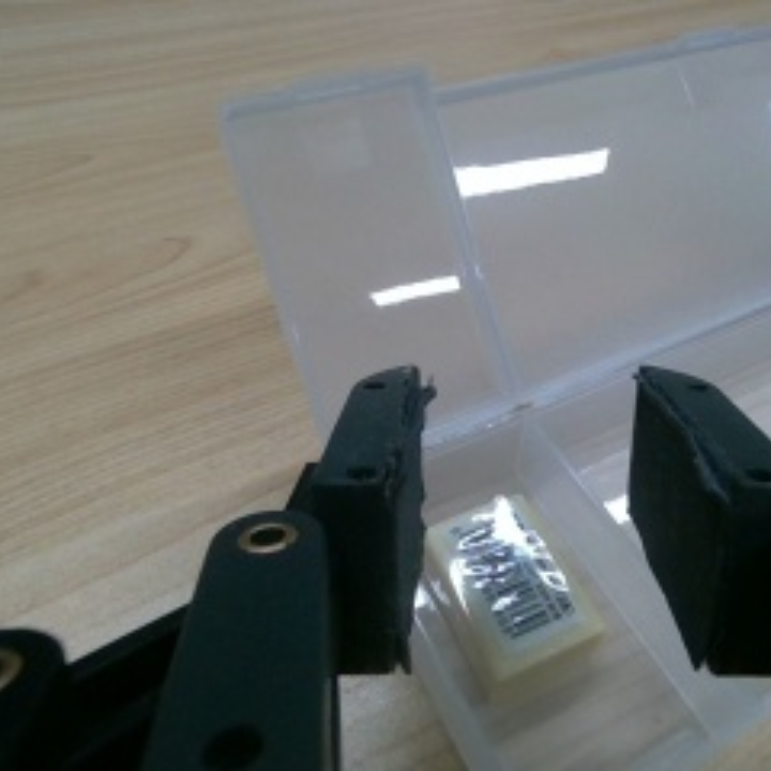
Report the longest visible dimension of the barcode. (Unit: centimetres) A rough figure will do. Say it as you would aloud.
two centimetres
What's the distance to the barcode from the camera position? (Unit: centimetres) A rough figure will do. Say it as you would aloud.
thirteen centimetres
